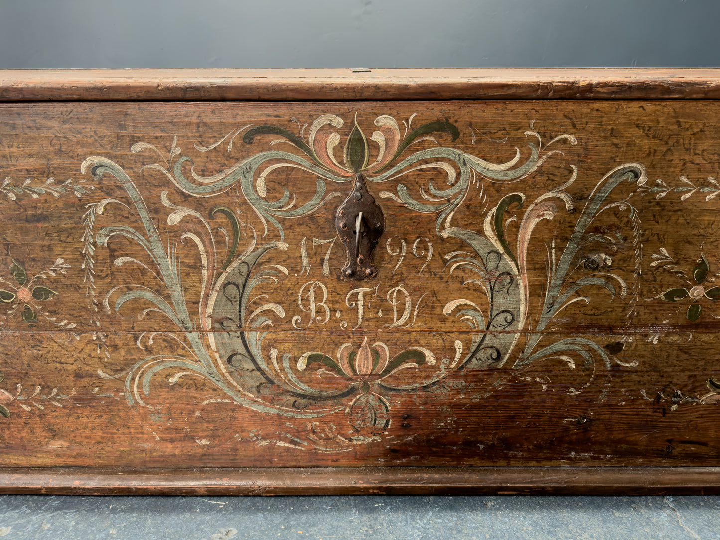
How long does the metal pin in lock measure from end to end?
=> 0.060 m
